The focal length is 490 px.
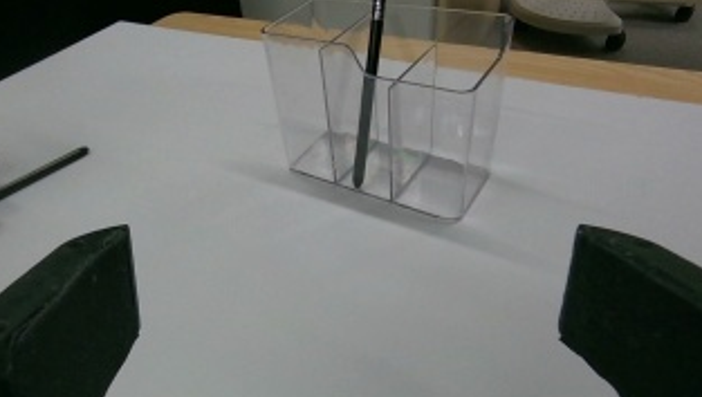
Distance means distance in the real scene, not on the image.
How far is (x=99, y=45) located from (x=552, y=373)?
59.5 centimetres

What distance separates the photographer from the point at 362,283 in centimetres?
26.3

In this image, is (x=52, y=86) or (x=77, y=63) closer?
(x=52, y=86)

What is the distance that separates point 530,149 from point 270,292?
203 mm

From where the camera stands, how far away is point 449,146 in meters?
0.262

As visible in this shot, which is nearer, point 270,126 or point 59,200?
point 59,200

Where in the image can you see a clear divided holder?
[458,93]

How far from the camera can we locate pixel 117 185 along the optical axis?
0.350 metres

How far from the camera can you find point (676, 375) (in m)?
0.076

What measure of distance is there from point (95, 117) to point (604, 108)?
1.393 feet

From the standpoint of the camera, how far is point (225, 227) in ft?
1.000

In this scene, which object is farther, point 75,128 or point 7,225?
point 75,128

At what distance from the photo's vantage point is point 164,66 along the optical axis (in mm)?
510

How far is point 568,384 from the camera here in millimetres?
213

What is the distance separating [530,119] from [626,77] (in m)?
0.139

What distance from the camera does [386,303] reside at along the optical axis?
0.251 metres

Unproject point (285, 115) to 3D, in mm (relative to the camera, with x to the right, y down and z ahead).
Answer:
(-42, -53, 313)

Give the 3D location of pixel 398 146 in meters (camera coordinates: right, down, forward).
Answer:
(0.026, -0.029, 0.279)
